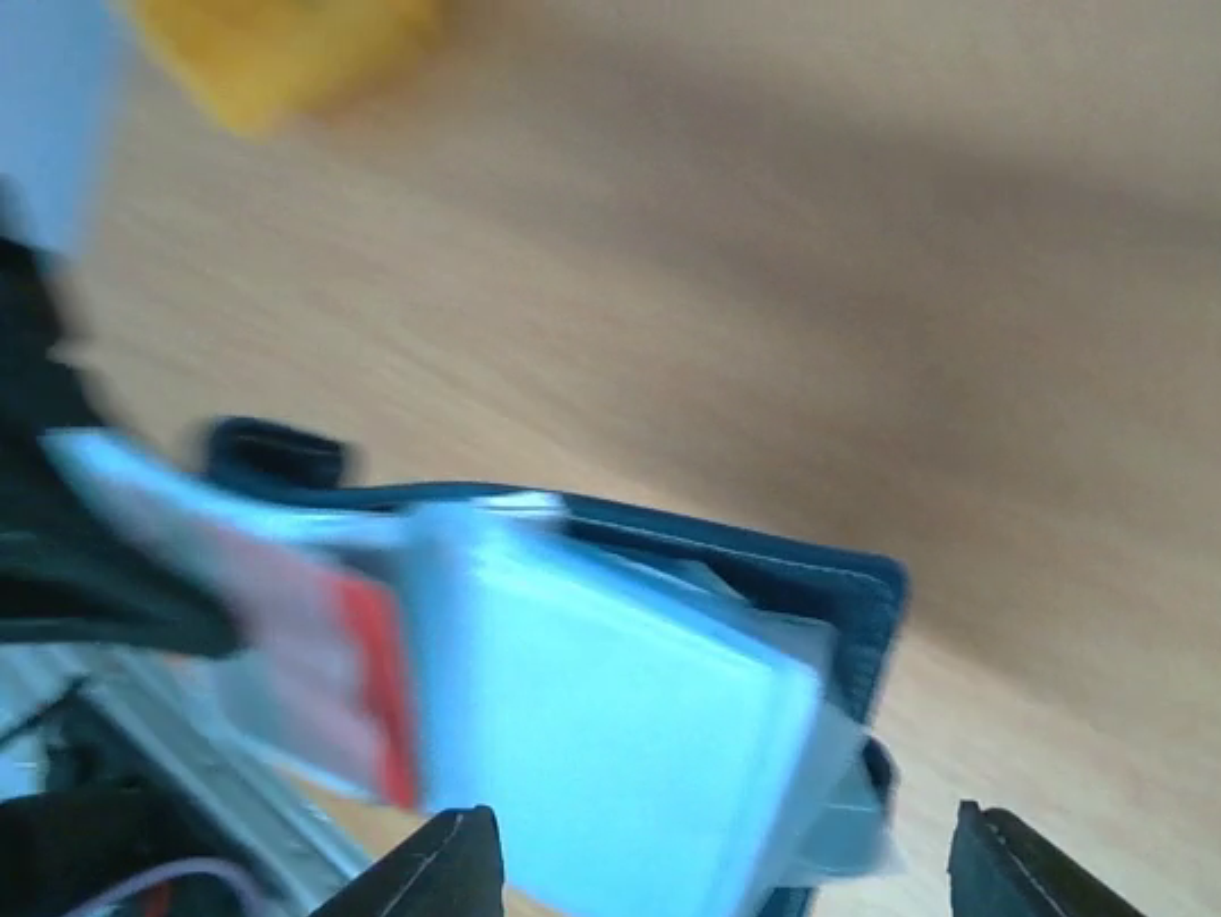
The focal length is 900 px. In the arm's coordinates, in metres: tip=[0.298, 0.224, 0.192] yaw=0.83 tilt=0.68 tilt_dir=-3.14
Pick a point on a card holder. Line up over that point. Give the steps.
Card holder: pixel (264, 459)
Spot straight below the gripper: (1041, 672)
Error right in the picture ≈ -0.099 m
Error up in the picture ≈ 0.049 m
Picture right, in the arm's axes = (cos(yaw), sin(yaw)) = (cos(0.83), sin(0.83)) = (0.675, 0.738)
Picture up, in the arm's axes = (-sin(yaw), cos(yaw)) = (-0.738, 0.675)
Move = error right × picture right + error up × picture up = -0.099 × (0.675, 0.738) + 0.049 × (-0.738, 0.675) = (-0.103, -0.040) m
New position = tip + move = (0.298, 0.224) + (-0.103, -0.040) = (0.195, 0.184) m
Length of the move = √((-0.103)² + (-0.040)²) = 0.110 m
Lined up before the move (within 0.02 m)? 0.110 ≥ 0.02, so no
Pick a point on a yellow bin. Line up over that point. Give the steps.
Yellow bin: pixel (259, 62)
Spot straight below the gripper: (1041, 672)
Error right in the picture ≈ -0.320 m
Error up in the picture ≈ 0.254 m
Picture right, in the arm's axes = (cos(yaw), sin(yaw)) = (cos(0.83), sin(0.83)) = (0.675, 0.738)
Picture up, in the arm's axes = (-sin(yaw), cos(yaw)) = (-0.738, 0.675)
Move = error right × picture right + error up × picture up = -0.320 × (0.675, 0.738) + 0.254 × (-0.738, 0.675) = (-0.403, -0.065) m
New position = tip + move = (0.298, 0.224) + (-0.403, -0.065) = (-0.105, 0.159) m
Length of the move = √((-0.403)² + (-0.065)²) = 0.408 m
Lined up before the move (within 0.02 m)? 0.408 ≥ 0.02, so no
